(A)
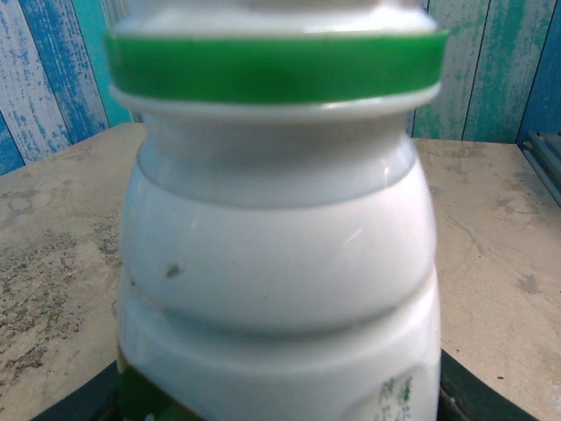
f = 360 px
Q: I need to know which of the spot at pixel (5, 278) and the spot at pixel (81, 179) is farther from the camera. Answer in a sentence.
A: Comparing the spot at pixel (81, 179) and the spot at pixel (5, 278), the more distant object is the spot at pixel (81, 179).
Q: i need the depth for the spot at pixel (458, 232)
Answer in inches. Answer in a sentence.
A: The depth at the spot at pixel (458, 232) is 13.0 inches.
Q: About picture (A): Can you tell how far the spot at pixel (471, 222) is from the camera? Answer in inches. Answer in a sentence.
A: The z-distance from the camera to the spot at pixel (471, 222) is 13.6 inches.
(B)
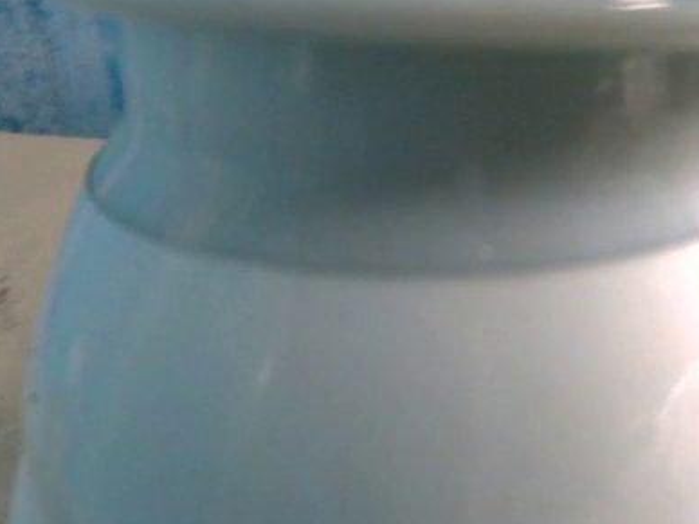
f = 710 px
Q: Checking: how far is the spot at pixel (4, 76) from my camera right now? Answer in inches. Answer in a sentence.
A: The camera sees the spot at pixel (4, 76) at a depth of 27.9 inches.
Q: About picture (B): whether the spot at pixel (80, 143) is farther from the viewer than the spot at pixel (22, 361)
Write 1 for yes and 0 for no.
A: 1
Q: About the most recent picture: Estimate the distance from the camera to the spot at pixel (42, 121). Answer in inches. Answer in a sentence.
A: Along the camera's viewing axis, the spot at pixel (42, 121) is 28.6 inches out.
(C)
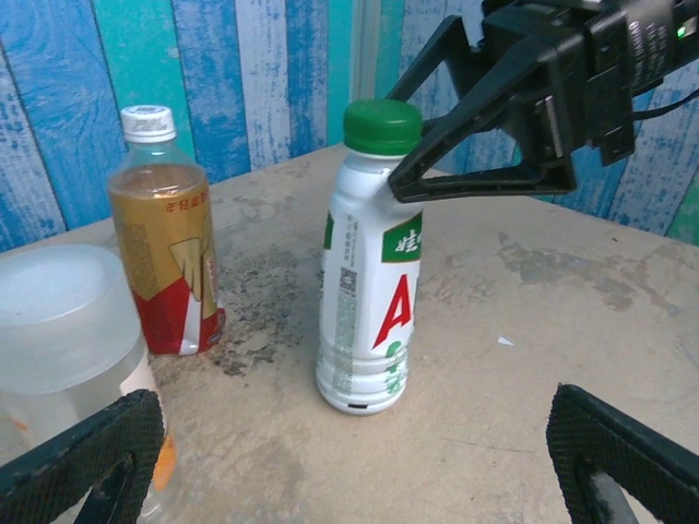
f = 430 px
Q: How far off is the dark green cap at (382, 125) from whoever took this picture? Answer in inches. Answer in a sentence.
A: The dark green cap at (382, 125) has a depth from the camera of 7.9 inches.
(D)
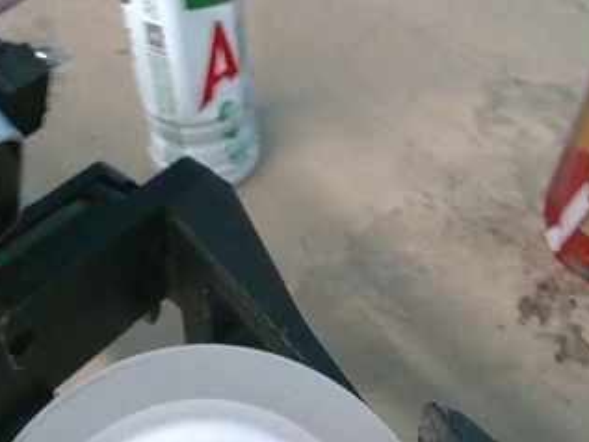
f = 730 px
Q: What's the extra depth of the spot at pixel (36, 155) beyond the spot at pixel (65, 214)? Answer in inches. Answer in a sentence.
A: In this image, the spot at pixel (36, 155) is behind the spot at pixel (65, 214) by roughly 10.9 inches.
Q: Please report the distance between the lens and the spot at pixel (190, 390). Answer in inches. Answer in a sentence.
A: In this image, the depth of the spot at pixel (190, 390) is roughly 3.4 inches.
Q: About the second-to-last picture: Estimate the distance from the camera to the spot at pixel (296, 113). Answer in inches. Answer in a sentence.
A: Measured from the camera, the spot at pixel (296, 113) is 29.2 inches away.
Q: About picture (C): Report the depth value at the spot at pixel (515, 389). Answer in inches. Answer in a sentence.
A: The estimated depth of the spot at pixel (515, 389) from the camera is 12.9 inches.
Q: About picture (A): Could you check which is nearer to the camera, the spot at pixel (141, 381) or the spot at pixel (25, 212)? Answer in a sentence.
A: Out of the spot at pixel (141, 381) and the spot at pixel (25, 212), closest to the camera is the spot at pixel (141, 381).
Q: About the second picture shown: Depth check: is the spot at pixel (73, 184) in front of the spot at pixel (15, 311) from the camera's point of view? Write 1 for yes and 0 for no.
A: 0
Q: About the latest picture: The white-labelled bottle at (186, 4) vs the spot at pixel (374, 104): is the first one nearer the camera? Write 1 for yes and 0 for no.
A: 1
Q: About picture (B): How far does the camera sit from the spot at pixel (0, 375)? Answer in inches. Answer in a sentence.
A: The estimated depth of the spot at pixel (0, 375) from the camera is 15.0 inches.
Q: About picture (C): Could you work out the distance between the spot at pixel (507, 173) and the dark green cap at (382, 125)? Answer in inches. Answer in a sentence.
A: As the crow flies, the spot at pixel (507, 173) to the dark green cap at (382, 125) is 2.4 inches.
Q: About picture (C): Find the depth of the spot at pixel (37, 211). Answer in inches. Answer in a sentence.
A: The estimated depth of the spot at pixel (37, 211) from the camera is 19.0 inches.
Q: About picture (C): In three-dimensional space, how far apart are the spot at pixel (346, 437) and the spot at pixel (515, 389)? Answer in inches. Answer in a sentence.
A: The spot at pixel (346, 437) and the spot at pixel (515, 389) sit about 5.4 inches from each other.
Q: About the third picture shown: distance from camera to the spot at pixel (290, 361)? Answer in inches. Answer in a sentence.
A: The depth at the spot at pixel (290, 361) is 13.4 inches.
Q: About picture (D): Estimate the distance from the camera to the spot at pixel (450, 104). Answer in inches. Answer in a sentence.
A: The estimated depth of the spot at pixel (450, 104) from the camera is 19.1 inches.
